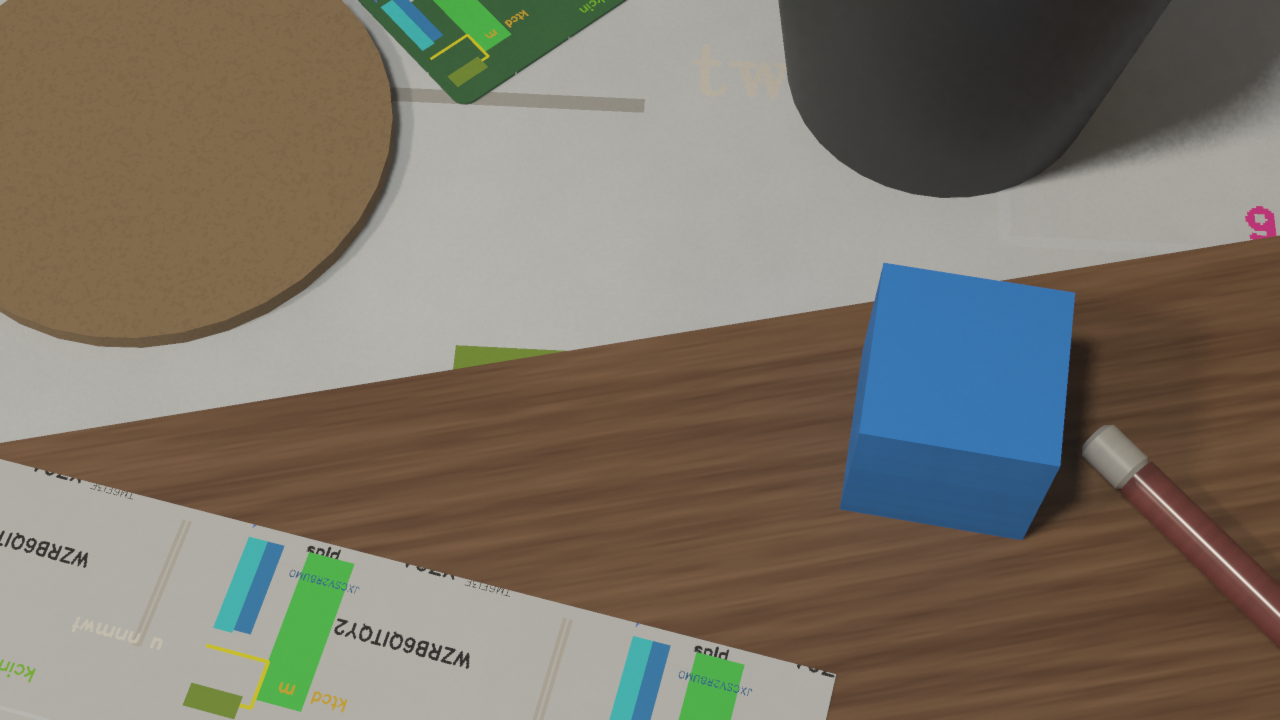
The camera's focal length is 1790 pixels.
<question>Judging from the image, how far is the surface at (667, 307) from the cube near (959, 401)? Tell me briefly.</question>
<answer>Around 6.8 centimeters, point to point.</answer>
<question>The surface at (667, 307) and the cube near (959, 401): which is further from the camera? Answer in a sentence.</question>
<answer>The surface at (667, 307) is more distant.</answer>
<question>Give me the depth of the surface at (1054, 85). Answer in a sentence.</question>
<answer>It's 31.1 centimeters away.</answer>
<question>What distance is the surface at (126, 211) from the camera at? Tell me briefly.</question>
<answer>Estimated at 34.7 centimeters.</answer>
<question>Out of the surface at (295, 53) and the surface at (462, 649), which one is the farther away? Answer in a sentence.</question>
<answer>The surface at (295, 53) sits farther back.</answer>
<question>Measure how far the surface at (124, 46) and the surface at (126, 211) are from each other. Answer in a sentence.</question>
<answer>That's roughly 4.0 centimeters.</answer>
